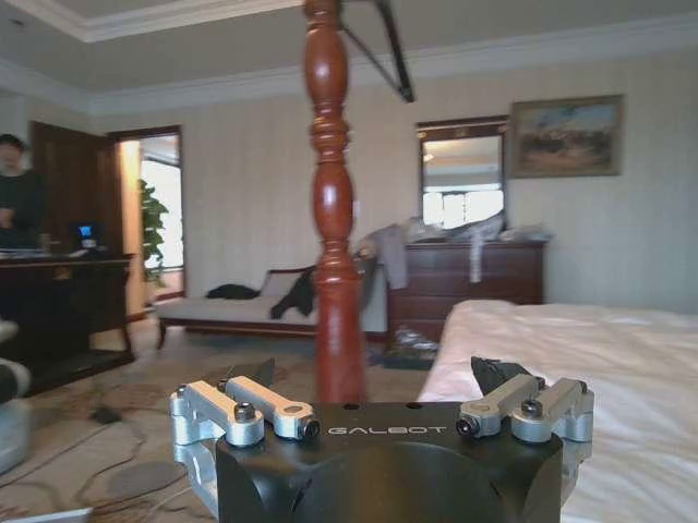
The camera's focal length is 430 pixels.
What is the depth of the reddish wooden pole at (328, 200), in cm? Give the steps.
Real size ≈ 6.8 cm
Edges: (314, 201), (352, 200)
Apparent size = √((352 − 314)² + (201 − 200)²) = 38 px
Depth = focal length × real size / apparent size = 430 × 6.8 / 38 = 76.9 cm
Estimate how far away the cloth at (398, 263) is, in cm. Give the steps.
Real size ≈ 46.9 cm
Edges: (383, 228), (407, 285)
Apparent size = √((407 − 383)² + (285 − 228)²) = 62 px
Depth = focal length × real size / apparent size = 430 × 46.9 / 62 = 325.3 cm
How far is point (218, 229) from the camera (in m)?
4.25
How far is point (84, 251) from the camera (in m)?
2.98
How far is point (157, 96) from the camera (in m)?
4.36
